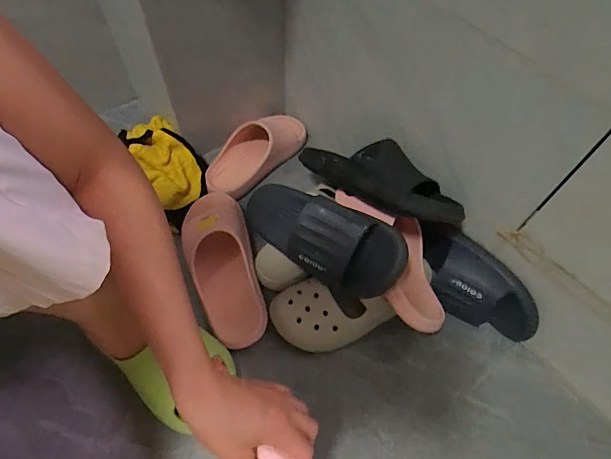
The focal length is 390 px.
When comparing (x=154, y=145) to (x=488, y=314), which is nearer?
(x=488, y=314)

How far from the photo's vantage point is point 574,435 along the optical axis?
0.517 metres

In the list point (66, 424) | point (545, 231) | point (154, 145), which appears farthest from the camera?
point (154, 145)

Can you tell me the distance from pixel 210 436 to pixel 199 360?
2.58 inches

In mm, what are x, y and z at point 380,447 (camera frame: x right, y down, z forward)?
(96, 279, 503)

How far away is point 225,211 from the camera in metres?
0.620

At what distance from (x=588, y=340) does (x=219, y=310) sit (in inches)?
19.56

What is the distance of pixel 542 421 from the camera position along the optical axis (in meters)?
0.525

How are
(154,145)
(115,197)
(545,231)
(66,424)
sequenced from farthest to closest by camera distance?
(154,145) → (66,424) → (545,231) → (115,197)

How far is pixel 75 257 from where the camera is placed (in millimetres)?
250

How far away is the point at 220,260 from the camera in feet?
1.955

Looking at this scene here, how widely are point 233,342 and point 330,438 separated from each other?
0.576 ft

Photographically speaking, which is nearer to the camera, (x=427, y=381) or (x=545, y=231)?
(x=545, y=231)

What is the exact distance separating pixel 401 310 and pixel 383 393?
5.03 inches

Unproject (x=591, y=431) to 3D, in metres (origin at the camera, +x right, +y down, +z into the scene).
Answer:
(0.378, 0.268, 0.521)

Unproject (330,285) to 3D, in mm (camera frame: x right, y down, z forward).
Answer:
(33, 75, 533)

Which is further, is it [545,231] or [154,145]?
[154,145]

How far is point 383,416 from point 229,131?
0.498 m

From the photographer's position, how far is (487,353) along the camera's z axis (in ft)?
1.877

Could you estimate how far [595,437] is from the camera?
51.8cm

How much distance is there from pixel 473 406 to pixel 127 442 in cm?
45.4

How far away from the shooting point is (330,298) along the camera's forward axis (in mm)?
543

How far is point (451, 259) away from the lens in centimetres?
53.9
